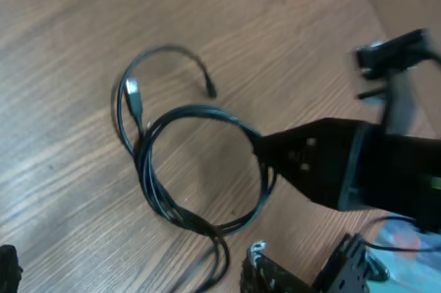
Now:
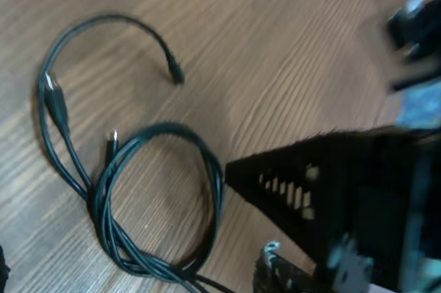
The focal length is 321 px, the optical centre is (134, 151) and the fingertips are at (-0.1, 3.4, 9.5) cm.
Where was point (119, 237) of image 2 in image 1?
[157, 188]
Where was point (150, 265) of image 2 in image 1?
[185, 216]
